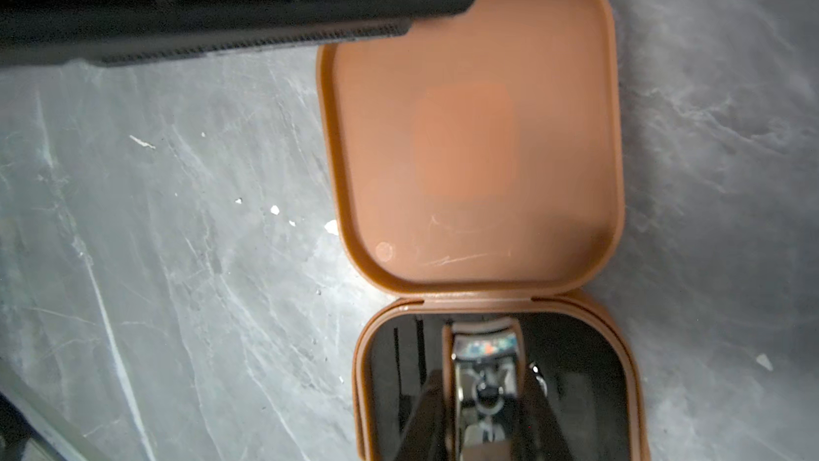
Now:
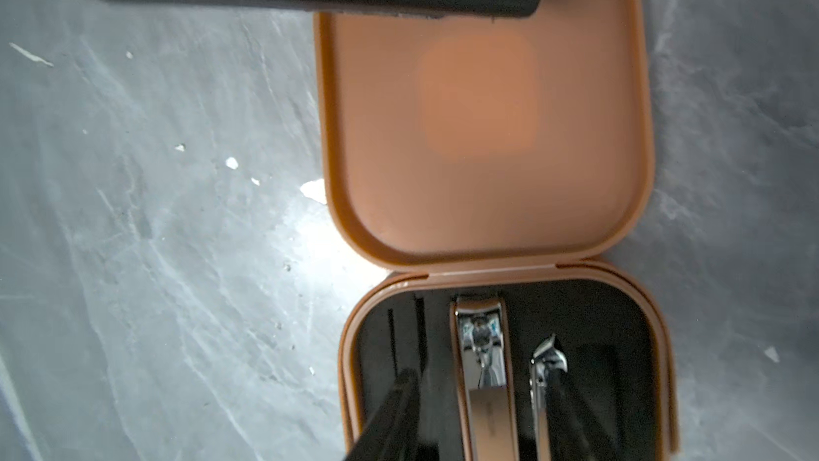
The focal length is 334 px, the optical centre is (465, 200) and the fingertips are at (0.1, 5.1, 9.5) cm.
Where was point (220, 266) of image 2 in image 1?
[269, 293]
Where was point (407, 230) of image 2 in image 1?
[406, 256]
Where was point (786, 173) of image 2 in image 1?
[753, 180]
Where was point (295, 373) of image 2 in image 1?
[328, 381]
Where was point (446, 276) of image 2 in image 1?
[438, 303]
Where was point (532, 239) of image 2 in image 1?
[512, 272]
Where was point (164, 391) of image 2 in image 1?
[233, 397]
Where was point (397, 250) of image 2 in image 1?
[399, 274]
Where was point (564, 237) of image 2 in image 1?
[541, 273]
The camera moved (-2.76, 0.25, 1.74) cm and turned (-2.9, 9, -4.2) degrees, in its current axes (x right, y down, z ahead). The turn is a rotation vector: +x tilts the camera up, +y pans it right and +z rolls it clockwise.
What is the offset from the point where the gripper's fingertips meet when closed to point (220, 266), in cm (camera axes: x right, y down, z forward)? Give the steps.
Same point in image 1: (269, 293)
Lens distortion: small
Without the rotation = (269, 293) rotated by (2.9, -9, 4.2) degrees = (187, 267)
Parallax in x = 187 − 220 = -33 px
Pixels from centre = 187 − 465 = -278 px
Depth = (focal length × move right − pixels from centre × move ahead) / parallax = (334 × (-2.76) − (-278) × 1.74) / (-33) = (-921.84 − (-483.72)) / (-33) = -438.12 / (-33) = 13.3 cm
Right of the camera = (x − centre x) × depth / focal length = (220 − 465) × 13.3 / 334 = -9.8 cm
Down from the camera = (y − centre y) × depth / focal length = (266 − 200) × 13.3 / 334 = 2.6 cm
From the fingertips = (right, down, depth) − fingertips = (-9.8, 2.6, 13.3) − (0.1, 5.1, 9.5) = (-9.9, -2.5, 3.8) cm
Is that point where the fingertips would close? no
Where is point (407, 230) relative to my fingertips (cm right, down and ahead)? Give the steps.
Same point in image 1: (406, 256)
Lens distortion: small
Without the rotation = (406, 256) rotated by (2.9, -9, 4.2) degrees = (347, 234)
Parallax in x = 347 − 407 = -60 px
Pixels from centre = 347 − 465 = -118 px
Depth = (focal length × move right − pixels from centre × move ahead) / parallax = (334 × (-2.76) − (-118) × 1.74) / (-60) = (-921.84 − (-205.32)) / (-60) = -716.52 / (-60) = 11.9 cm
Right of the camera = (x − centre x) × depth / focal length = (407 − 465) × 11.9 / 334 = -2.1 cm
Down from the camera = (y − centre y) × depth / focal length = (230 − 200) × 11.9 / 334 = 1.1 cm
From the fingertips = (right, down, depth) − fingertips = (-2.1, 1.1, 11.9) − (0.1, 5.1, 9.5) = (-2.2, -4.0, 2.4) cm
Is that point where the fingertips would close? no
